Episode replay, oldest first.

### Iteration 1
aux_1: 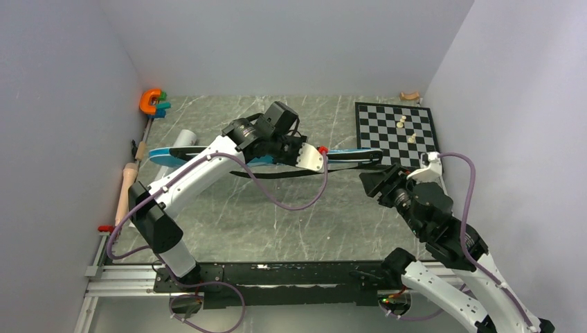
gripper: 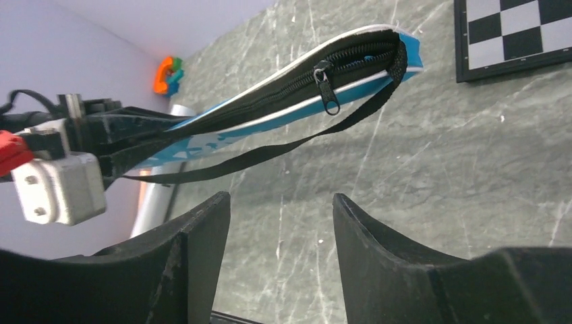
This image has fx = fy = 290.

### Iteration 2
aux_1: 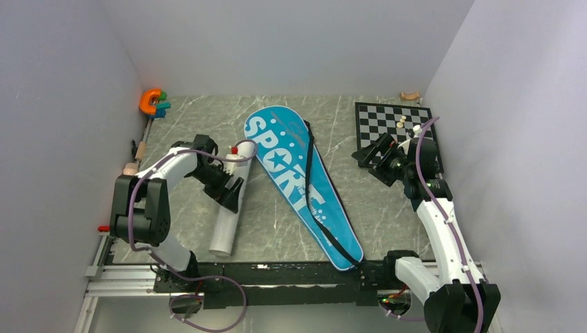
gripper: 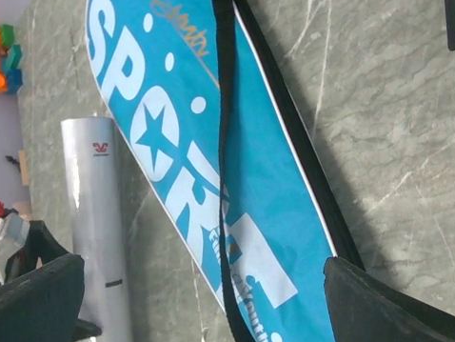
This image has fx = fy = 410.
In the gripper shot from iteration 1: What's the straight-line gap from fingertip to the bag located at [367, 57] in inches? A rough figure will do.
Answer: Approximately 4 inches
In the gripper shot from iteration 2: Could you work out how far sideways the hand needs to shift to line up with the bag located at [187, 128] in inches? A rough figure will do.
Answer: Left: 1 inch
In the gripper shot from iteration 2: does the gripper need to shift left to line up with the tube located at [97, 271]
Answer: Yes
